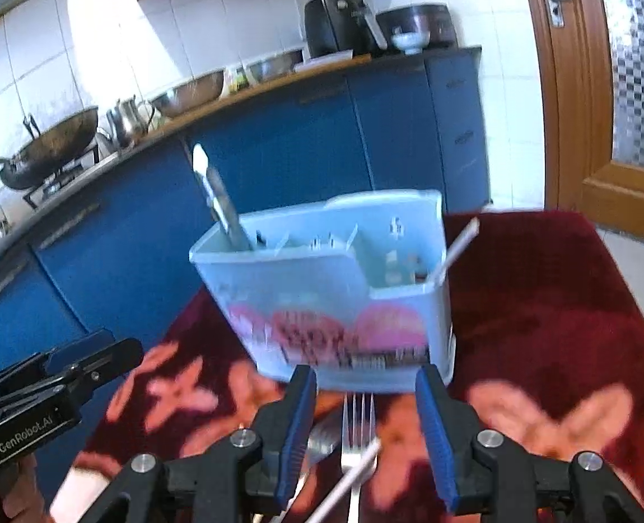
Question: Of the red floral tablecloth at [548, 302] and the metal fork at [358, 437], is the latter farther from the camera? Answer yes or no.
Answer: No

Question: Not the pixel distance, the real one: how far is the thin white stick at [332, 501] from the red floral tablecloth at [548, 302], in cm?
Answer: Around 26.9 cm

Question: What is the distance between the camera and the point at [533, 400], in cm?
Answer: Around 21.0 cm

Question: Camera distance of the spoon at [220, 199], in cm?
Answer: Around 29.1 cm

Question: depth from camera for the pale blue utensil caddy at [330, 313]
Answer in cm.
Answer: Around 23.5 cm

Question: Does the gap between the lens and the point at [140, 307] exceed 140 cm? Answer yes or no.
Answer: No

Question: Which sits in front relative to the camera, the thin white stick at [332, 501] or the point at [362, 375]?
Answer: The thin white stick at [332, 501]

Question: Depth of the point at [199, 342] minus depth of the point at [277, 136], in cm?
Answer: Around -38.6 cm

